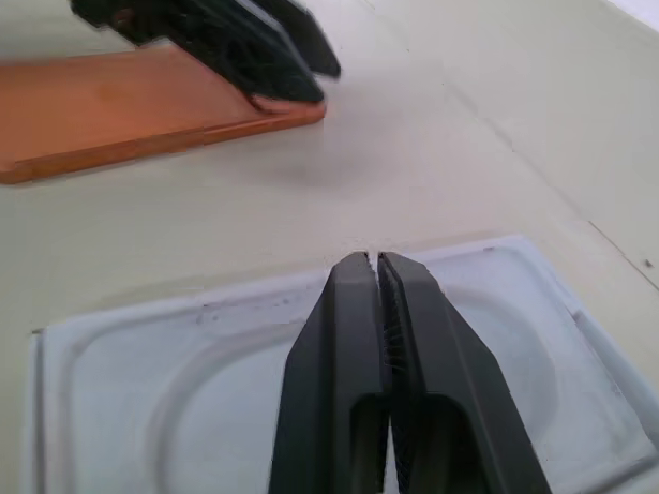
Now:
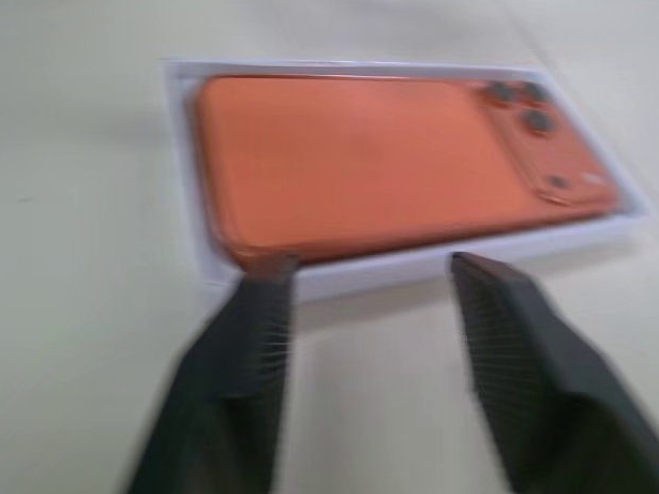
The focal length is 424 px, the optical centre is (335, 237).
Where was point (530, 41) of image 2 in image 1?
[465, 107]
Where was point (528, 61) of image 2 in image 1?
[467, 128]
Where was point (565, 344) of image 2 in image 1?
on the gripper
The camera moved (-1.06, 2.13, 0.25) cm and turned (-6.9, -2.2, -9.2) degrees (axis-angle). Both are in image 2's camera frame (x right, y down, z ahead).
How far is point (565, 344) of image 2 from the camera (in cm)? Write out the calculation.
Same point in image 1: it moves with the camera, so can't triangulate
Depth ≈ 6.4 cm
